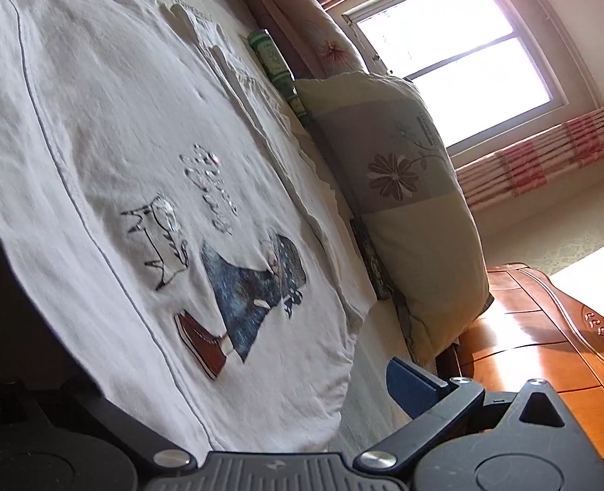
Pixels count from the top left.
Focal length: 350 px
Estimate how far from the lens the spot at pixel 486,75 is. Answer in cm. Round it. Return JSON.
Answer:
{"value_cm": 233}
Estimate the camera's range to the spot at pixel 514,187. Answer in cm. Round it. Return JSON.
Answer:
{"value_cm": 228}
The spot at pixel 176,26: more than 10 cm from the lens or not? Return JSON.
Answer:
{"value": true}
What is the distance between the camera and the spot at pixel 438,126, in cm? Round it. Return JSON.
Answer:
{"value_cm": 254}
